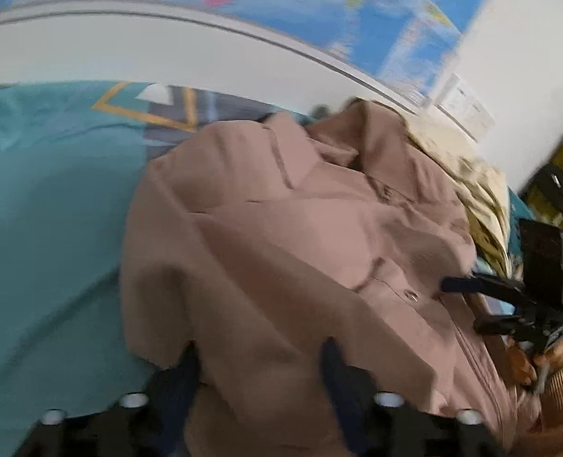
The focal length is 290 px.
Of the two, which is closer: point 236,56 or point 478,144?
point 236,56

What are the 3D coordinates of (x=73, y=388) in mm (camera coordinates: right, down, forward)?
(-104, 77, 100)

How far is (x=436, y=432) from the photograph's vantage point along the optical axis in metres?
0.058

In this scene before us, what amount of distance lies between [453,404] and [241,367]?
0.668 ft

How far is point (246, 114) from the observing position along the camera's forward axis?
14.70 inches

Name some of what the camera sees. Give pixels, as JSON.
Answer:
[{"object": "pink jacket", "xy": [282, 256]}, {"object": "teal sheet", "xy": [1, 242]}]

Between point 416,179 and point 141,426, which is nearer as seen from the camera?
point 141,426

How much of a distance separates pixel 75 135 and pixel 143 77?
0.107 m

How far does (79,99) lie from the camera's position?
25.6 centimetres

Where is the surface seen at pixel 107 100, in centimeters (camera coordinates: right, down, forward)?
(-20.0, -16.2, 27.7)

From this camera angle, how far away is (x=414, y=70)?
41.3cm

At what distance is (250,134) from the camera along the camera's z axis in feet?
0.888

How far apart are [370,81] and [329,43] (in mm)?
102

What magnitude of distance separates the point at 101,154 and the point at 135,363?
214 millimetres

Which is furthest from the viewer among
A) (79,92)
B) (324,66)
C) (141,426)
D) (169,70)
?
(324,66)

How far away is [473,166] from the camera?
1.343 feet

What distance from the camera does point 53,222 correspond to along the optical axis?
6.45 inches

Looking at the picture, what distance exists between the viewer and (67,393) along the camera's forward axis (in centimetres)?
9.7
